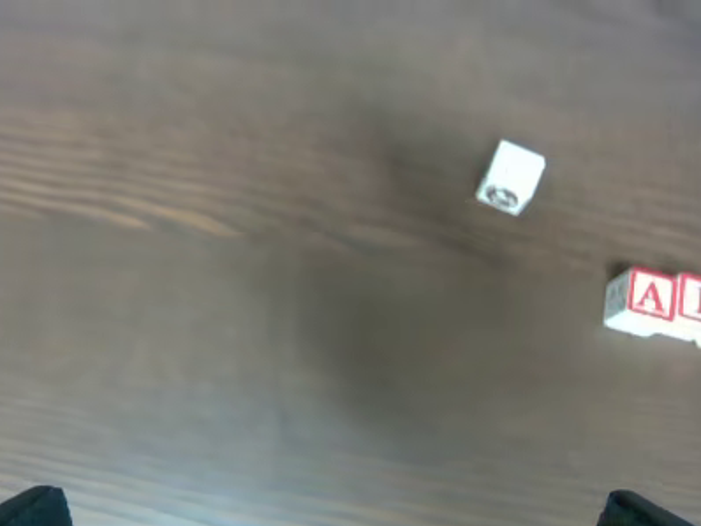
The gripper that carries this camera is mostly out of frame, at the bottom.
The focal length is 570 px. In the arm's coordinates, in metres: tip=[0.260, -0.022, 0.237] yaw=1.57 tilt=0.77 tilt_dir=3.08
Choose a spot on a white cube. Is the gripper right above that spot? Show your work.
White cube: at (509, 183)
Where the gripper would land: (299, 508)
Offset right in the image ≈ 0.128 m
Offset up in the image ≈ 0.198 m
Image right, in the arm's axes = (cos(yaw), sin(yaw)) = (cos(1.57), sin(1.57)) = (0.001, 1.000)
Image up, in the arm's axes = (-sin(yaw), cos(yaw)) = (-1.000, 0.001)
Move = offset right * image right + offset up * image up = 0.128 * (0.001, 1.000) + 0.198 * (-1.000, 0.001) = (-0.198, 0.128) m
Goal = tip + move = (0.260, -0.022) + (-0.198, 0.128) = (0.062, 0.106) m
Distance to move = sqrt((-0.198)^2 + 0.128^2) = 0.236 m
Lined up (within 0.02 m)? 0.236 >= 0.02, so no
